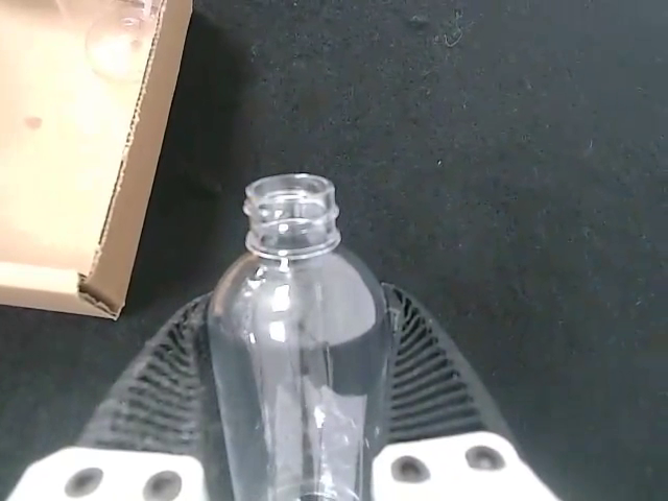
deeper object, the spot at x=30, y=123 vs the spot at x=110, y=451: The spot at x=30, y=123
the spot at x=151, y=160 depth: 19 cm
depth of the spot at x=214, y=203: 21 cm
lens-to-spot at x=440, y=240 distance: 22 cm
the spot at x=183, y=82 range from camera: 22 cm
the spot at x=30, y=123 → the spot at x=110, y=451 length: 18 cm
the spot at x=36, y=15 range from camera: 22 cm
